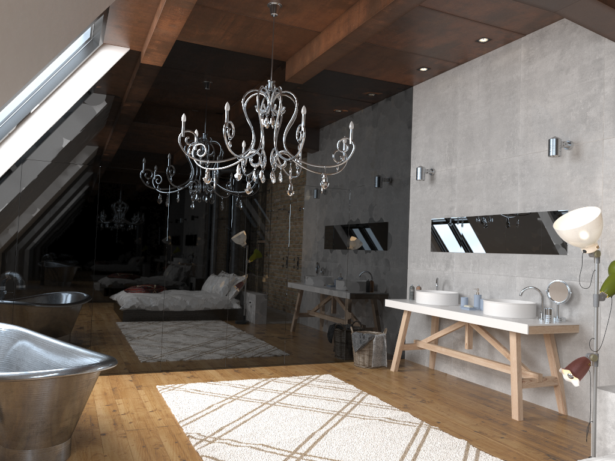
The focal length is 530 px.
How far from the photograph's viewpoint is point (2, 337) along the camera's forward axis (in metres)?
3.98

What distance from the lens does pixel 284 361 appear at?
19.2ft

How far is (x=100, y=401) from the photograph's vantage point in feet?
14.0

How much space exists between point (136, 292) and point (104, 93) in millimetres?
1950

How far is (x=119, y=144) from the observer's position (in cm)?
518

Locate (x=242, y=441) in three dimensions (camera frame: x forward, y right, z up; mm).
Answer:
(3460, -423, -1371)

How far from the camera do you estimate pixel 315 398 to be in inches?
178

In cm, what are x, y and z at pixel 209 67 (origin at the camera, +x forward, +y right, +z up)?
(557, -102, 170)

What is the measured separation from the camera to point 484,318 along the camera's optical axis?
4.51 meters

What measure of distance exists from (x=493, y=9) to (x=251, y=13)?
2087mm

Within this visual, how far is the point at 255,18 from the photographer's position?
4846 mm

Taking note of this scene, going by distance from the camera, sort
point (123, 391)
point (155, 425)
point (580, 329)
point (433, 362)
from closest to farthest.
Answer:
1. point (155, 425)
2. point (580, 329)
3. point (123, 391)
4. point (433, 362)

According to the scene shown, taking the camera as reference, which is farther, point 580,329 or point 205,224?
point 205,224

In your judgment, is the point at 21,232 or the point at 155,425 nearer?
the point at 155,425

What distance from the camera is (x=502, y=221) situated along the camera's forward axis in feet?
16.8

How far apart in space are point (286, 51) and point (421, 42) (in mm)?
1401

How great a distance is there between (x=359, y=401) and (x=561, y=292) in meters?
1.90

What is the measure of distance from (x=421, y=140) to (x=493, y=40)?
154 cm

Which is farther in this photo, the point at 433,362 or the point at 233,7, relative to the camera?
the point at 433,362

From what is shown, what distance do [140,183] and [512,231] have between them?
3612 mm

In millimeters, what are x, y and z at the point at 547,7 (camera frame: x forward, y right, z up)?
(3806, 1715, 1595)

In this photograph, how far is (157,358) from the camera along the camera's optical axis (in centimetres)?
529

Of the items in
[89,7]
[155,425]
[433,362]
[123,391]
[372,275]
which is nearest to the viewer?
[89,7]
